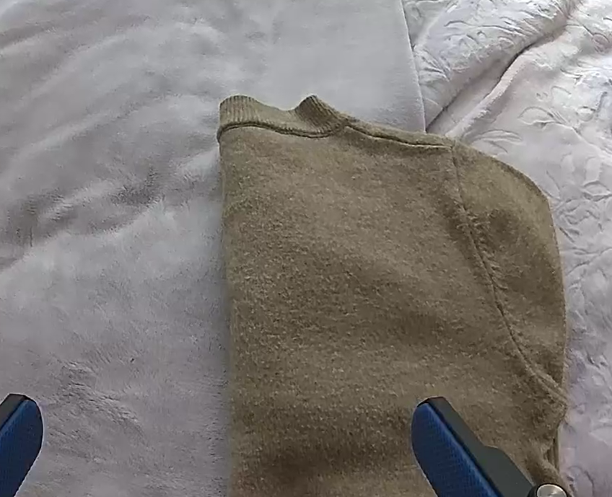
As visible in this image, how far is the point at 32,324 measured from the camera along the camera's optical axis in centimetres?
24.2

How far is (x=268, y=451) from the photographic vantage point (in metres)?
0.199

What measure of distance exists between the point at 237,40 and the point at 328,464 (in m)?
0.325

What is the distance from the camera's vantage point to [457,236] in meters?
0.264

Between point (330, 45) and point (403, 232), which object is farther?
point (330, 45)

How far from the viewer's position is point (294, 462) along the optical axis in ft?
0.654

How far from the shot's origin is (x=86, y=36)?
1.097 feet

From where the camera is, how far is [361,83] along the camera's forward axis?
1.104 feet

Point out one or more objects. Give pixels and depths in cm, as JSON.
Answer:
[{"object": "small olive-brown knit sweater", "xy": [378, 327], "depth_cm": 23.5}, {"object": "lilac bedspread", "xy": [90, 154], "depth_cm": 29.6}]

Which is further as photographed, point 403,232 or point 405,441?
point 403,232

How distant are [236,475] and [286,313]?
87 mm

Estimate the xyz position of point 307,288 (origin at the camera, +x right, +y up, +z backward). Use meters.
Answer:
(0.001, -0.021, -0.233)

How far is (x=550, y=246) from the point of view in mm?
266

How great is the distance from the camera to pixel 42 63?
1.048 feet

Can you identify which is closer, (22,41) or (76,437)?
(76,437)

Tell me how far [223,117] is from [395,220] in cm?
12.8

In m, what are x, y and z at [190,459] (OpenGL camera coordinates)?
(-0.061, -0.118, -0.220)

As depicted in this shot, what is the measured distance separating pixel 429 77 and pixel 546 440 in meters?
0.287
